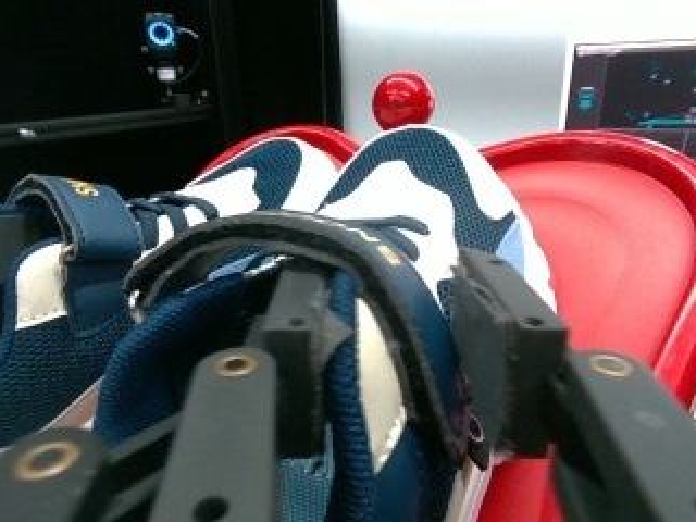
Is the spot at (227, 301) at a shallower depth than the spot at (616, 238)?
Yes.

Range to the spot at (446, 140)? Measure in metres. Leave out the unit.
0.176

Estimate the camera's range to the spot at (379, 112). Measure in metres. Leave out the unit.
0.240

